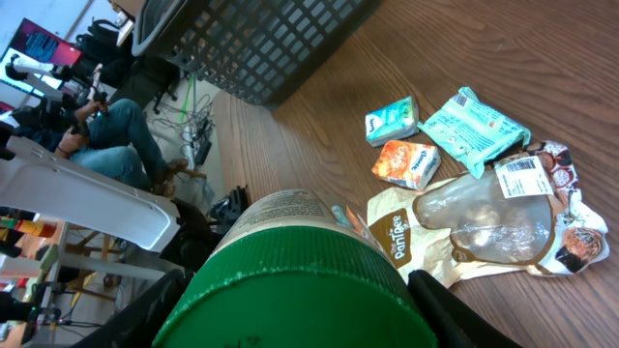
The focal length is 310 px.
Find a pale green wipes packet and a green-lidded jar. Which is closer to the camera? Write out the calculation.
Pale green wipes packet: at (467, 127), depth ≈ 36.9 cm
Green-lidded jar: at (297, 285), depth ≈ 6.4 cm
Compare the depths: 6.4 < 36.9
Closer to the camera: green-lidded jar
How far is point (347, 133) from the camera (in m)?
0.52
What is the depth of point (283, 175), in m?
0.58
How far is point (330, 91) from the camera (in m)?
0.60
